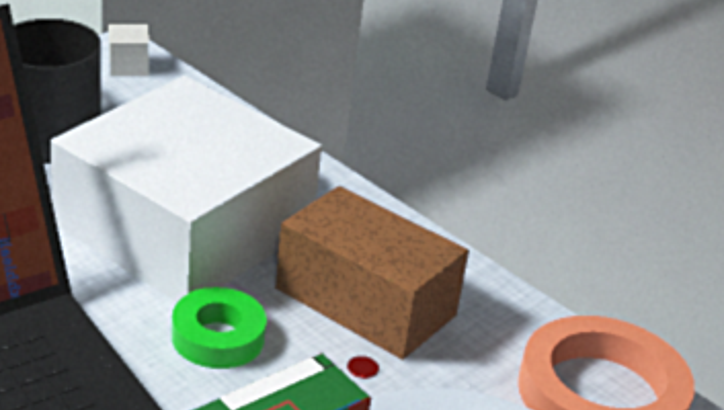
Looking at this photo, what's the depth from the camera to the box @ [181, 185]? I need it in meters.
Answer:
0.950m
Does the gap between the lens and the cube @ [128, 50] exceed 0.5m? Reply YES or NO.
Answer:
YES
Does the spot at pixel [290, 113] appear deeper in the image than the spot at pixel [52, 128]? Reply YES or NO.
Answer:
YES
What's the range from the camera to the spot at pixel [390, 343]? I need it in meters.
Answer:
0.941m
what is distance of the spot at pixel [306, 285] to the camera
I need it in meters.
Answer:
0.969m
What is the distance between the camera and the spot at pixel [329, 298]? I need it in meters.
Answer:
0.960m
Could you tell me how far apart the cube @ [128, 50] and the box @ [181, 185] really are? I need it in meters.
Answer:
0.299m
